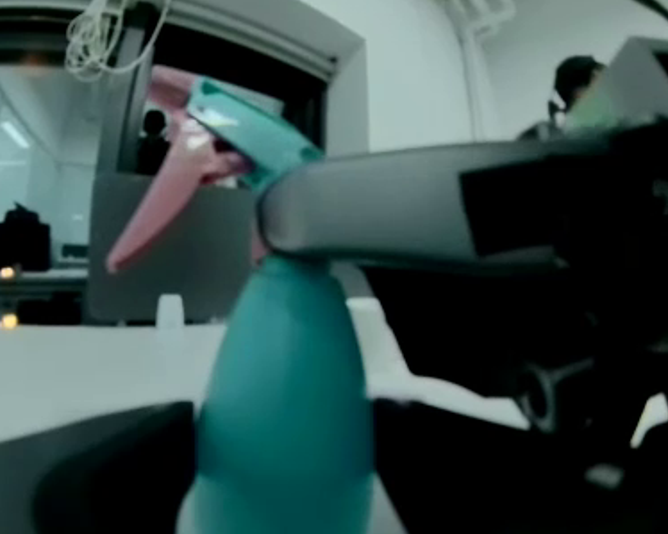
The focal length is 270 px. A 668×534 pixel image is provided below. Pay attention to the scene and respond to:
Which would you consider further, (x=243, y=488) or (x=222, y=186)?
(x=222, y=186)

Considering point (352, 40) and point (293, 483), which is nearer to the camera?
point (293, 483)

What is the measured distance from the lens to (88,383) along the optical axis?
18.2 cm

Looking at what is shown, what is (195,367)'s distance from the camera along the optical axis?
270 millimetres

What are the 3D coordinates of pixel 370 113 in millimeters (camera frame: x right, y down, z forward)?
(145, -552, 906)

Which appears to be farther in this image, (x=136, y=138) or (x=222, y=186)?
(x=136, y=138)

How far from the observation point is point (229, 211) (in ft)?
1.429

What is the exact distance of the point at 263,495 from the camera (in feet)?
0.196

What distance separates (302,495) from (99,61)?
0.973m

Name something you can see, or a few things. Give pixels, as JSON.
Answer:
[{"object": "bottle", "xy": [281, 420]}]

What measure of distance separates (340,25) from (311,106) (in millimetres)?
355

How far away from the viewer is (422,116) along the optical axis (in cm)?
115.8

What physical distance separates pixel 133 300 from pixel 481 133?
6.604ft

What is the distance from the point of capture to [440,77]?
4.378ft

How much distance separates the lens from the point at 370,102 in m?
0.907

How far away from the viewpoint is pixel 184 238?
39.1 cm

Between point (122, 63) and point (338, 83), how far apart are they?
81.7 cm

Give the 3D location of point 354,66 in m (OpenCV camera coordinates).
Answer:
(0.108, -0.793, 0.941)
